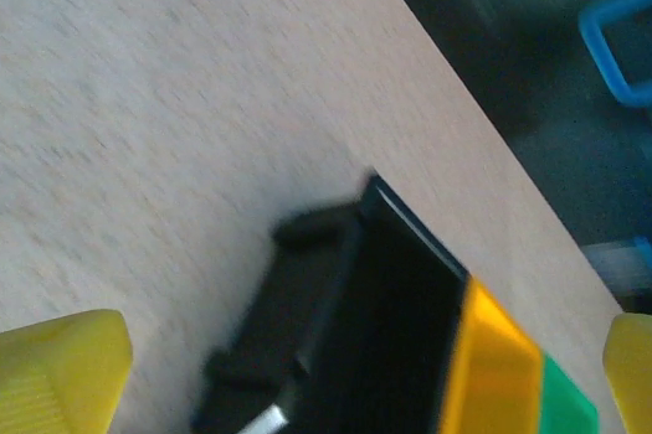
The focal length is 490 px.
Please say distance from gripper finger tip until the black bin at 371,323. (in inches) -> 11
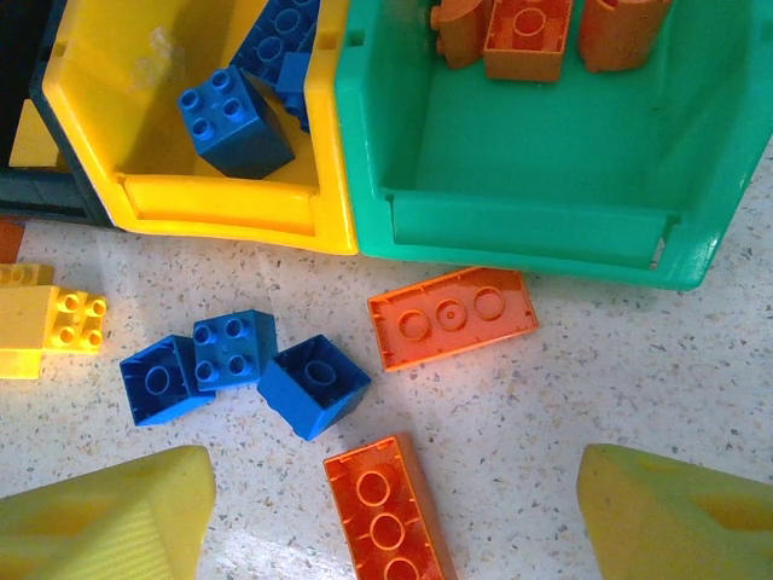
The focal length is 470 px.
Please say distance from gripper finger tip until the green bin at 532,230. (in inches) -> 4
